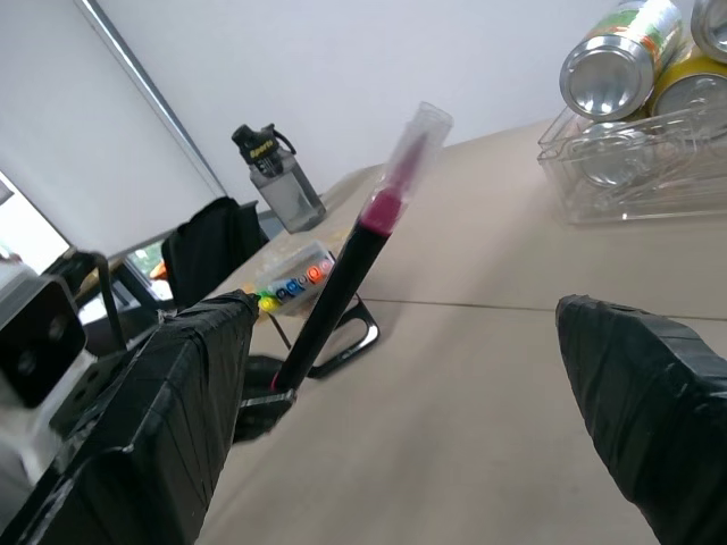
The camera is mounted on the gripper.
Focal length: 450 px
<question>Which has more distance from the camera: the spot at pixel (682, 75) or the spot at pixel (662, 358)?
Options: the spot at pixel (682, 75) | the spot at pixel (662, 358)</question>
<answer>the spot at pixel (682, 75)</answer>
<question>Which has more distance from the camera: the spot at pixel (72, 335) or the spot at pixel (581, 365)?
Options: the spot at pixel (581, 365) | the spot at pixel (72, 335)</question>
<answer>the spot at pixel (72, 335)</answer>
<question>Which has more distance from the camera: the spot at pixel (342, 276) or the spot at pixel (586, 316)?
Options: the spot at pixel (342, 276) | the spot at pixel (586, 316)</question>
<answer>the spot at pixel (342, 276)</answer>
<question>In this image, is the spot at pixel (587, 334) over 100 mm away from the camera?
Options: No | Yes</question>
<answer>No</answer>
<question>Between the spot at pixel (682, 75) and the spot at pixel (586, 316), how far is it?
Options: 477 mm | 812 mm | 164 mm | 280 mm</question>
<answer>280 mm</answer>
